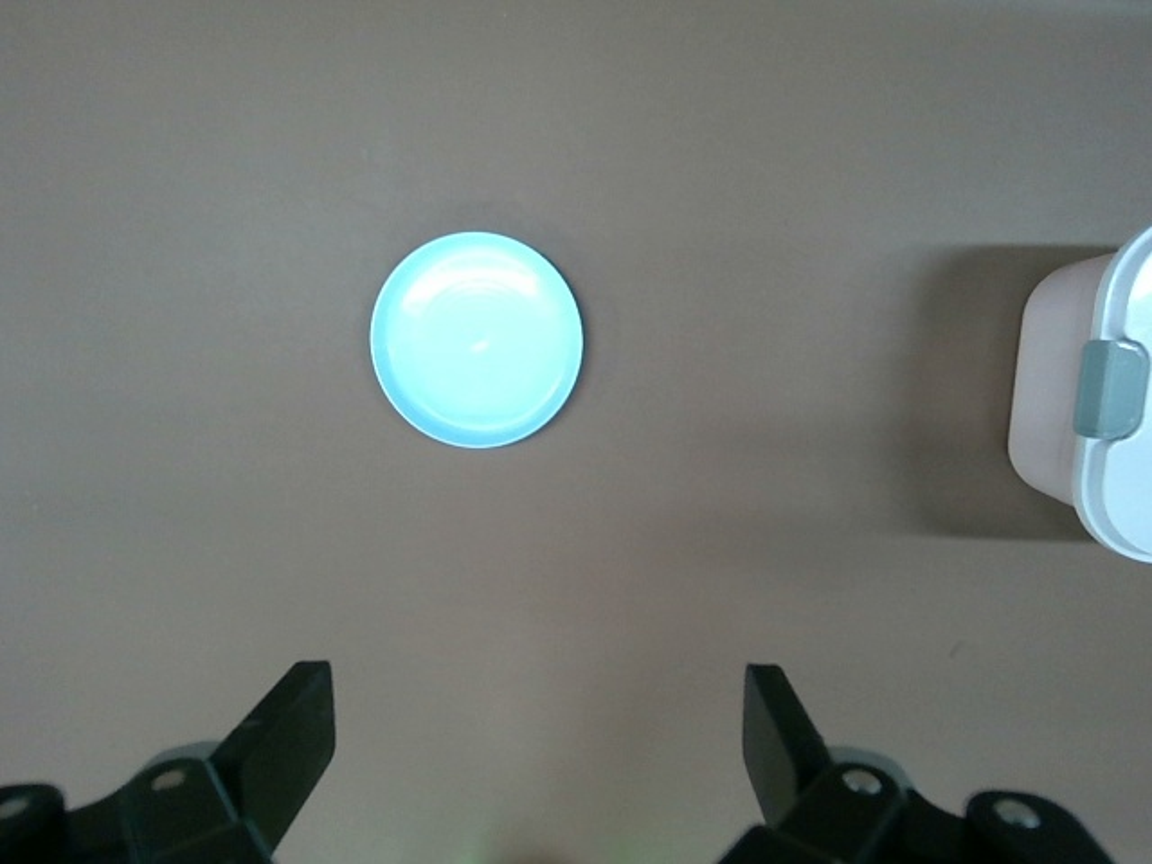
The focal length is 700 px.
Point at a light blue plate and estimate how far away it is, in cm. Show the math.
Location: (477, 341)
Endpoints: (369, 341), (584, 341)
Size in pixels = 584 - 369 = 215 px
Physical size ~ 18.7 cm
Depth = focal length * physical size / size in pixels = 700 * 18.7 / 215 = 60.9 cm
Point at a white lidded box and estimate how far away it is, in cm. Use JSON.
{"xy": [1098, 398], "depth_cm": 45.5}
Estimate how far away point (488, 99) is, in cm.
59.2
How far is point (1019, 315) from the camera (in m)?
0.599
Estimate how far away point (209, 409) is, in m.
0.642
